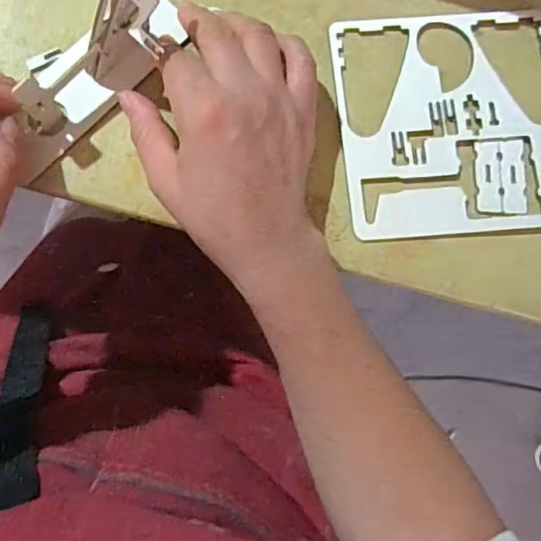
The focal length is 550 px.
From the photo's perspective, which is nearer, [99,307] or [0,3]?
[0,3]

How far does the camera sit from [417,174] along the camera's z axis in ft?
1.160

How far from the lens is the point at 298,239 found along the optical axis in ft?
0.979

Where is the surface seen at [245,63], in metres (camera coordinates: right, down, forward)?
(-0.014, -0.113, 0.292)

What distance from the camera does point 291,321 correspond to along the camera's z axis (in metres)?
0.303

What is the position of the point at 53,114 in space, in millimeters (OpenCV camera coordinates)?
(-128, -92, 304)

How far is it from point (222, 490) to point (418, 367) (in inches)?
33.16

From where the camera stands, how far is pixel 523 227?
36.4 cm

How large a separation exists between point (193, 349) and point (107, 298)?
0.117 m

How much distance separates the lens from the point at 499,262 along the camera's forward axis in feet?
1.201

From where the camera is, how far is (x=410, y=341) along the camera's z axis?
3.820ft

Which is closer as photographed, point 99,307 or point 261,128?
point 261,128

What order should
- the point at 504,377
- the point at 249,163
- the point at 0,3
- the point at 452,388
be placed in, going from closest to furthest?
the point at 249,163
the point at 0,3
the point at 504,377
the point at 452,388

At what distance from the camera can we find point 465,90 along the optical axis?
0.363 metres

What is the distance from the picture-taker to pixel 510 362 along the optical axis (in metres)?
1.085

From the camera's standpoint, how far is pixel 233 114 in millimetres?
272

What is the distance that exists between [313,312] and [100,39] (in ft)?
0.627

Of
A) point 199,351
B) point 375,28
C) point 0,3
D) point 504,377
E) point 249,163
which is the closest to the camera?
point 249,163

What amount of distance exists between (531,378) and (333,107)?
34.80 inches

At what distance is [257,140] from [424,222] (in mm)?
128

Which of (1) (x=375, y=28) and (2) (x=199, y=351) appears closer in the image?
(1) (x=375, y=28)

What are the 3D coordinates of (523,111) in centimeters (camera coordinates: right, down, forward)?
(15.8, -10.3, 36.7)

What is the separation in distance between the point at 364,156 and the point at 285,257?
3.89 inches
